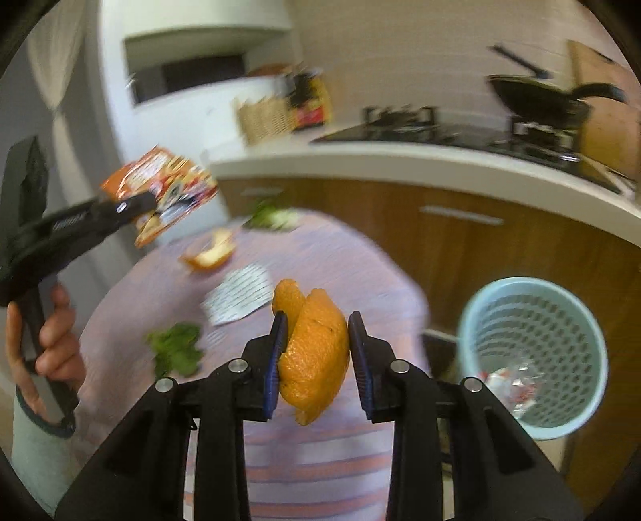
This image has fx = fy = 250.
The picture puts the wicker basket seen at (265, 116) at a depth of 70.2 centimetres.
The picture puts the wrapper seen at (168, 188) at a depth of 18.6 centimetres.
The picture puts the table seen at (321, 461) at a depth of 14.6 centimetres.
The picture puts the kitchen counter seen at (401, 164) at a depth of 37.3 centimetres.
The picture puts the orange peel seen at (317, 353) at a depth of 9.1 centimetres.
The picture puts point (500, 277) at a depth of 38.4 centimetres.
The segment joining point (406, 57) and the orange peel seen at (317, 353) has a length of 100.6 centimetres.
